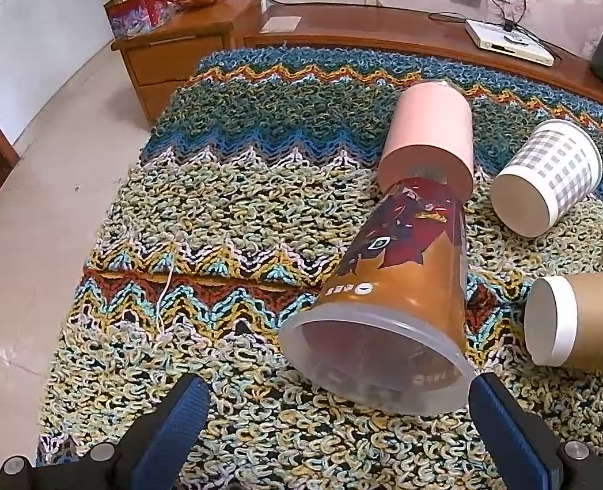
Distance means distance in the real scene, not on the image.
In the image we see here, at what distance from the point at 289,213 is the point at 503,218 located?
16.1cm

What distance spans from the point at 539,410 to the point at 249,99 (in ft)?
1.214

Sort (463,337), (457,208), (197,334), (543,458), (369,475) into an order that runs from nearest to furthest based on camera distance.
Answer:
(543,458) < (463,337) < (369,475) < (457,208) < (197,334)

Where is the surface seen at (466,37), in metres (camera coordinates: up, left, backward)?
(0.827, -0.609, -1.093)

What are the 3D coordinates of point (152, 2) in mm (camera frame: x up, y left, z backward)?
(868, 542, -953)

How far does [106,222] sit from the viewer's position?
27.1 centimetres

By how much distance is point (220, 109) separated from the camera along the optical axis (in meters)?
0.340

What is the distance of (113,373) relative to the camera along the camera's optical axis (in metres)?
0.201

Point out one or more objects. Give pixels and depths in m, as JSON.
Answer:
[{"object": "tabletop", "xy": [231, 219], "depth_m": 0.261}, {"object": "pink cup", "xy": [429, 132], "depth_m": 0.209}, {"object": "tall printed cup", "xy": [392, 299], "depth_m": 0.129}]

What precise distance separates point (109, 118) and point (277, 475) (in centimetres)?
188.7

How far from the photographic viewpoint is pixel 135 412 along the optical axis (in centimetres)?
18.6

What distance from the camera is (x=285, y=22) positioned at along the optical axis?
120.0 cm

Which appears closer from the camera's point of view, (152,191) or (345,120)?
(152,191)

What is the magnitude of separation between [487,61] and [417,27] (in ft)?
1.033

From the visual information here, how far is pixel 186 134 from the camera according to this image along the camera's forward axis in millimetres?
326

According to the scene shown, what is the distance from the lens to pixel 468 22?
1110 mm

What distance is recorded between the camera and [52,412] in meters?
0.185

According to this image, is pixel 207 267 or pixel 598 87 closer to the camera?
pixel 207 267
